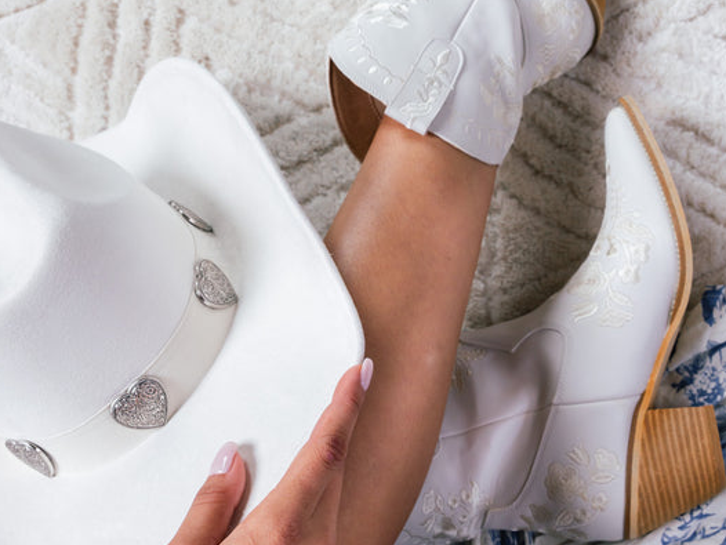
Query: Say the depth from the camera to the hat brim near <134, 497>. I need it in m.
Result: 0.721 meters
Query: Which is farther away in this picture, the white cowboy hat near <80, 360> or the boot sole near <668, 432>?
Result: The boot sole
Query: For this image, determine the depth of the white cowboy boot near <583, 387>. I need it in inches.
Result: 32.1 inches
